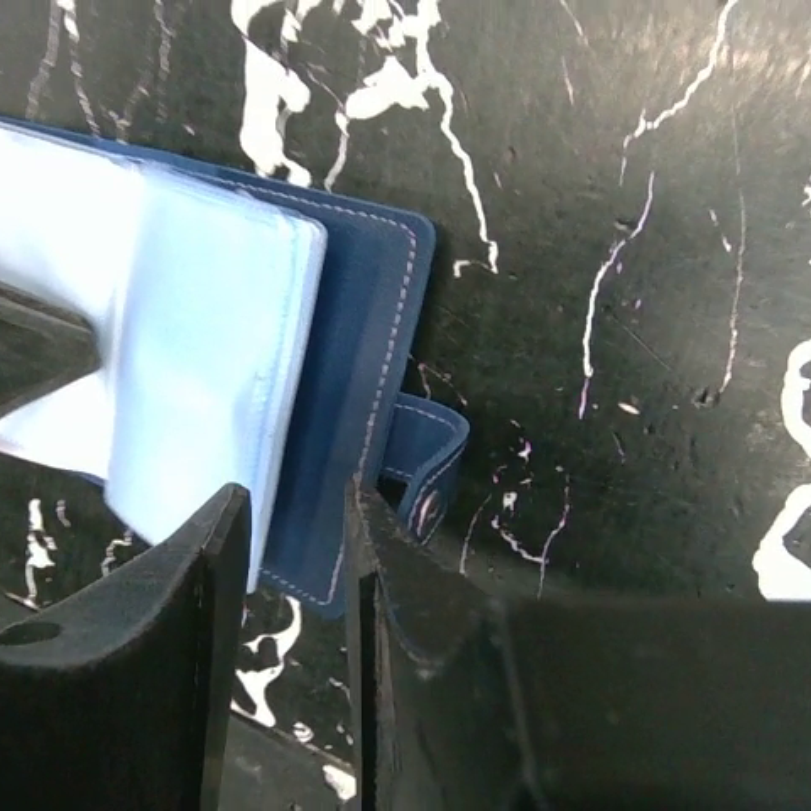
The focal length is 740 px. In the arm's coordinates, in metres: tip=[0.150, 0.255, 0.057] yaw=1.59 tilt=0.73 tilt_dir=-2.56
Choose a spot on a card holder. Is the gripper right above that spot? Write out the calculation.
Card holder: at (372, 431)
Spot straight below the gripper: (365, 444)
Offset right in the picture ≈ 0.001 m
Offset up in the picture ≈ 0.004 m
Picture right, in the arm's axes = (cos(yaw), sin(yaw)) = (cos(1.59), sin(1.59)) = (-0.019, 1.000)
Picture up, in the arm's axes = (-sin(yaw), cos(yaw)) = (-1.000, -0.019)
Move = offset right × picture right + offset up × picture up = 0.001 × (-0.019, 1.000) + 0.004 × (-1.000, -0.019) = (-0.004, 0.001) m
Goal = tip + move = (0.150, 0.255) + (-0.004, 0.001) = (0.146, 0.256) m
Distance to move = √((-0.004)² + 0.001²) = 0.004 m
Lined up (within 0.02 m)? 0.004 < 0.02, so yes
